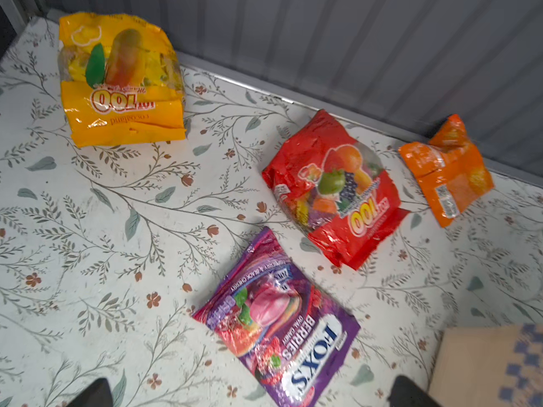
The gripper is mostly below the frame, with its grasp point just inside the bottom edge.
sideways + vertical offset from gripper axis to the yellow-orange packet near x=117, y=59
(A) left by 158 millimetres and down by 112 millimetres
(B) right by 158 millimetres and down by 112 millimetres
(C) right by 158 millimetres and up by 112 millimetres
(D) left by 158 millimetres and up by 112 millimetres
(D) left by 158 millimetres and up by 112 millimetres
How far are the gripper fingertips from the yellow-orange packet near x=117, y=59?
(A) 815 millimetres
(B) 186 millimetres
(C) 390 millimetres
(C) 390 millimetres
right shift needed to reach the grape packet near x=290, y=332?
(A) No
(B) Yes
(B) Yes
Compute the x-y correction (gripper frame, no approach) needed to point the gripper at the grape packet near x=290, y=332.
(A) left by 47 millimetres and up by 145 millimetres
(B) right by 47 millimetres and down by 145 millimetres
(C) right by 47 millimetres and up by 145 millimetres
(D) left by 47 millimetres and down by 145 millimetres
(B) right by 47 millimetres and down by 145 millimetres
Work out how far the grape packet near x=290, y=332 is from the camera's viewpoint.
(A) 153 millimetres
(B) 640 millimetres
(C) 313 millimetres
(C) 313 millimetres
